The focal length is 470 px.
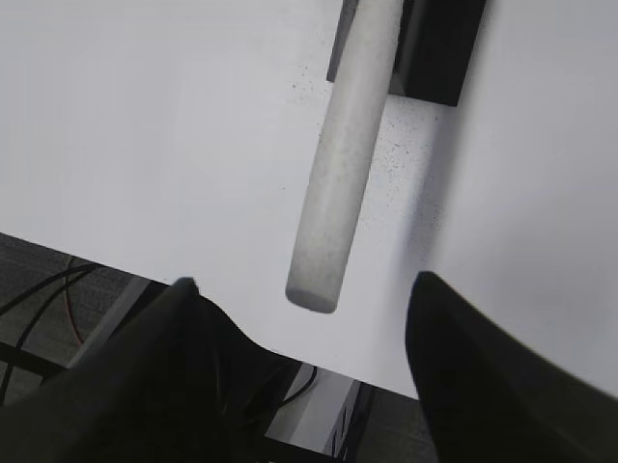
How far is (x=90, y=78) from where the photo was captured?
0.32 m

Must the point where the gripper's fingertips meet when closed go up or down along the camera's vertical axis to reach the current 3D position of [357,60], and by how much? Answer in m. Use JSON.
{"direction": "up", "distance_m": 0.073}

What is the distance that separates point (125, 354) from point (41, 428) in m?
0.02

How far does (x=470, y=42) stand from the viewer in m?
0.26

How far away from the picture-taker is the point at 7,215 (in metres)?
0.35

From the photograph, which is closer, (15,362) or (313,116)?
(313,116)

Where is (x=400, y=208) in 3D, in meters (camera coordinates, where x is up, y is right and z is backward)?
(0.003, 0.054, -0.289)

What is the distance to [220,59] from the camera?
0.982 ft

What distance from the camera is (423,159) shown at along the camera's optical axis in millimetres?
281

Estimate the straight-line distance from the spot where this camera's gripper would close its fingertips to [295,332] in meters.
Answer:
0.20

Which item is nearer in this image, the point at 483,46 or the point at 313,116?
the point at 483,46

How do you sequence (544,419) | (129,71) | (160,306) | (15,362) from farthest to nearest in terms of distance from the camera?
(15,362)
(129,71)
(160,306)
(544,419)

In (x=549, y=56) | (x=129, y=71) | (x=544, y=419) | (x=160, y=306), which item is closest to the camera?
(x=544, y=419)

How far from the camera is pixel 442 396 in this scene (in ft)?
0.32

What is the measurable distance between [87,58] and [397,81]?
209 millimetres

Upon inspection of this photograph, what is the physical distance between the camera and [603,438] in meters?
0.06

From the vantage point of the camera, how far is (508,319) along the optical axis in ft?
0.94

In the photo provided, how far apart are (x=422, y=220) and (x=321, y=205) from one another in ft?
0.50

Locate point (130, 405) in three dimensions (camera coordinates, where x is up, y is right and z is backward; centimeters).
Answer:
(-3.0, -2.8, -7.4)

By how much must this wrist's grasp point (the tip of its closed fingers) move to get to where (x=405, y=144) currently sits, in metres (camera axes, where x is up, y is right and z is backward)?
(0.067, 0.057, -0.161)

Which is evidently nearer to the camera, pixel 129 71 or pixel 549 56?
pixel 549 56

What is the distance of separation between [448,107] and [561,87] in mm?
59

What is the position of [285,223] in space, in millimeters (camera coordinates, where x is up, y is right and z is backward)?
(-6, -17, -306)

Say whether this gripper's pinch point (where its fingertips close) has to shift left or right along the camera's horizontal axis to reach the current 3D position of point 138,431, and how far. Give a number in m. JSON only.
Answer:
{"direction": "left", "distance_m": 0.027}

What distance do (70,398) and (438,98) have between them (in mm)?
247

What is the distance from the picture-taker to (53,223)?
1.131 ft

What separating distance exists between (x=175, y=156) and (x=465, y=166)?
0.18 meters
